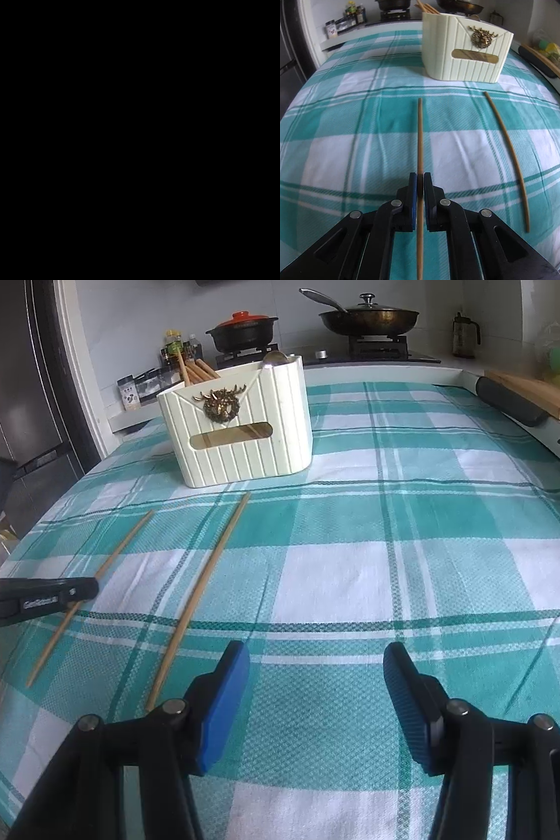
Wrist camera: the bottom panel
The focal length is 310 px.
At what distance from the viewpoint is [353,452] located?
1.170 feet

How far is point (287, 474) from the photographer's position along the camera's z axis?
0.340 meters

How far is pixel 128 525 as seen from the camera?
337 mm

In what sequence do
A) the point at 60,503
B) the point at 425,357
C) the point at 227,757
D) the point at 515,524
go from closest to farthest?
the point at 227,757 < the point at 515,524 < the point at 60,503 < the point at 425,357

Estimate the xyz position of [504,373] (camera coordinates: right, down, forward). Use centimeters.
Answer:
(44.5, -39.3, 41.2)

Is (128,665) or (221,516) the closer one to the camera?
(128,665)

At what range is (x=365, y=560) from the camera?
0.710ft

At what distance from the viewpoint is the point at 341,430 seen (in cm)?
42.4

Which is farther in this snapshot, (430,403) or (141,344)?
(141,344)

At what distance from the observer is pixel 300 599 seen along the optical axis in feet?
0.662

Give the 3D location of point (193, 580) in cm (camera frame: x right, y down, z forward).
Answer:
(-6.9, 1.6, 23.7)

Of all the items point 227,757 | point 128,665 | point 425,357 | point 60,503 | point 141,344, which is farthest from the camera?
point 141,344

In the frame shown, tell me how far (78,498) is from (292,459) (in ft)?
1.357

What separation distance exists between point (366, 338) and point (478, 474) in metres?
0.786

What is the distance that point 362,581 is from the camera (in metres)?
0.203

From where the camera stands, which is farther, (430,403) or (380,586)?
(430,403)

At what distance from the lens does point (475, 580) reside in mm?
179

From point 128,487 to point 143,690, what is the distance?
0.352m

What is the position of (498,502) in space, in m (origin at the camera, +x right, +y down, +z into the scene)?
(0.208, -0.057, 0.236)

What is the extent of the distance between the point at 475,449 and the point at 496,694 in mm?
332

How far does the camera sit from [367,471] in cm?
31.5

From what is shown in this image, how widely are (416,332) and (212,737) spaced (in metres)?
1.400
